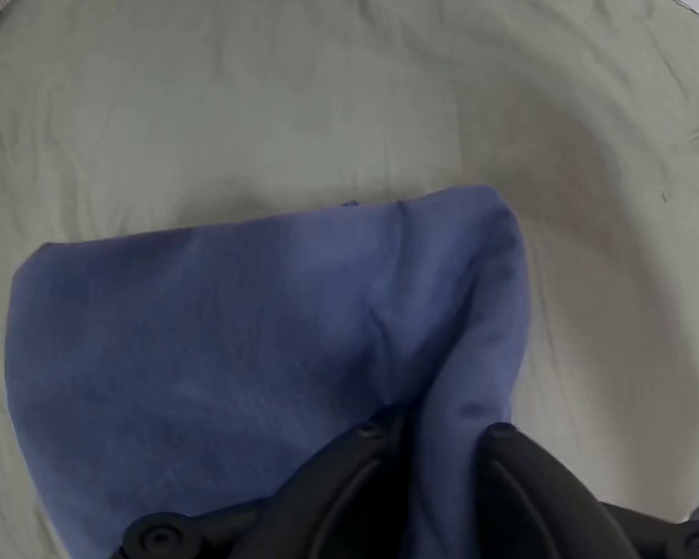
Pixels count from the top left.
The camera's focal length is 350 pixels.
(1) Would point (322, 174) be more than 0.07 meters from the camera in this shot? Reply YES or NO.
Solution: YES
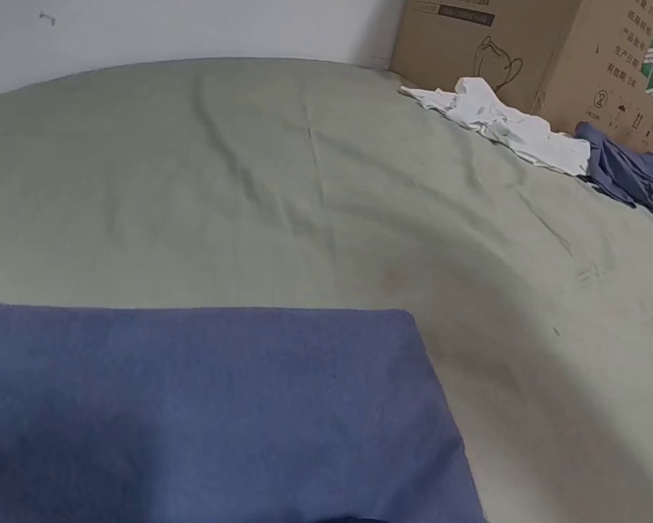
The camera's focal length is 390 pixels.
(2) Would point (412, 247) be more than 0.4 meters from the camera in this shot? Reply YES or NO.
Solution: NO
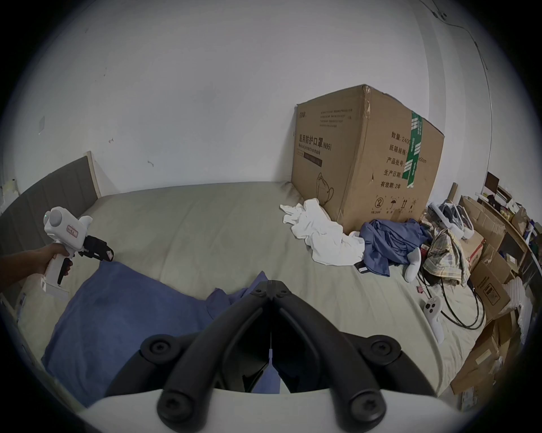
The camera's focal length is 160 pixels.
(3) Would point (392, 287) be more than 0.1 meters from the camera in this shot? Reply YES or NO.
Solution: YES
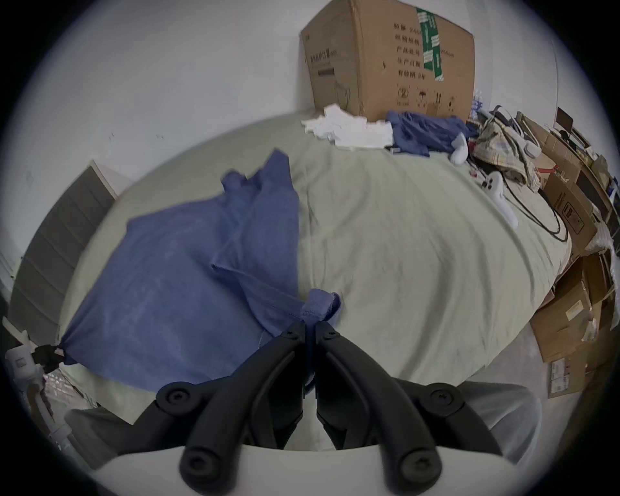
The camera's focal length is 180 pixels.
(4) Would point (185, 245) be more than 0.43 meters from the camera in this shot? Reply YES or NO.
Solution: NO
